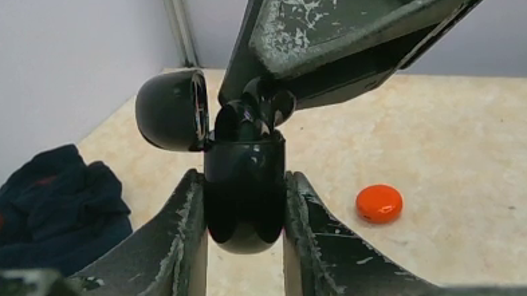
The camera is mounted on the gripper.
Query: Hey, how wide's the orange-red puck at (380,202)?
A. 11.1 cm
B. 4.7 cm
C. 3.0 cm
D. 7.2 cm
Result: B.
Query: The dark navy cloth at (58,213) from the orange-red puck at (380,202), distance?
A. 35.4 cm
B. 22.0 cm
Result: A.
